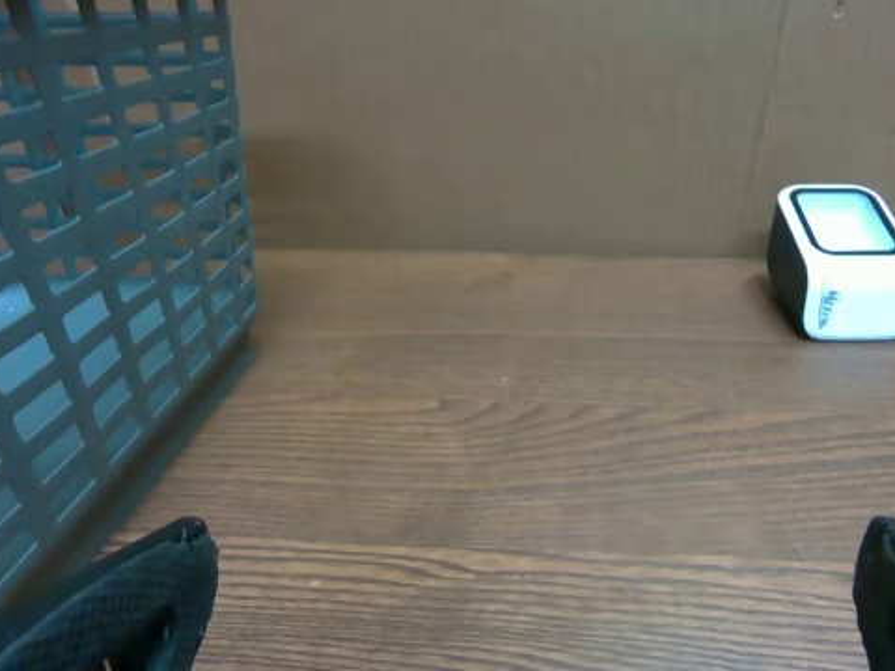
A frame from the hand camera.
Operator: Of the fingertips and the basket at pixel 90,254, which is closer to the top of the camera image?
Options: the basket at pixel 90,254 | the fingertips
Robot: the basket at pixel 90,254
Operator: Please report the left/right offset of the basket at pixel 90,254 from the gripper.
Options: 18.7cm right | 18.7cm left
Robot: 18.7cm left
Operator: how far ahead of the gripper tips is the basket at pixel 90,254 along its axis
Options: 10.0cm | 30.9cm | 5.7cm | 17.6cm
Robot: 17.6cm
